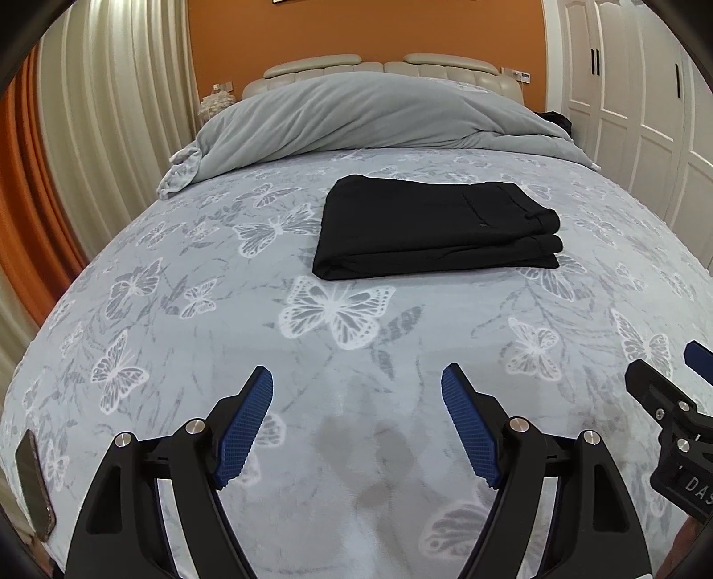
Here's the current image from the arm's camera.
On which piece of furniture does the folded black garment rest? On the bed.
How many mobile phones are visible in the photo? One mobile phone is visible.
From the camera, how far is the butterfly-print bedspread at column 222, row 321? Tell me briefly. Estimated at 0.260 m.
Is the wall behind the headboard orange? Yes, it is orange.
